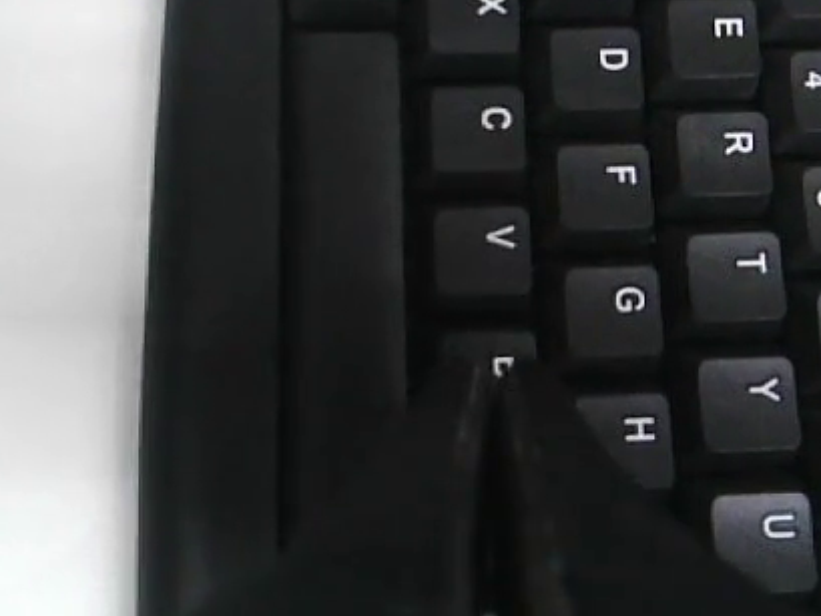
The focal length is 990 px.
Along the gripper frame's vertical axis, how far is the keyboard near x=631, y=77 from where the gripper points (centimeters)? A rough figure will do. Move the gripper 4 centimeters up.
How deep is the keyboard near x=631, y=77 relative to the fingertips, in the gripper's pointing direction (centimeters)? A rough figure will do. It's 5 centimeters.
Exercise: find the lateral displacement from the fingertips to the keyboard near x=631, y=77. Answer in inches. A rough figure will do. Something like 1 inch to the right.
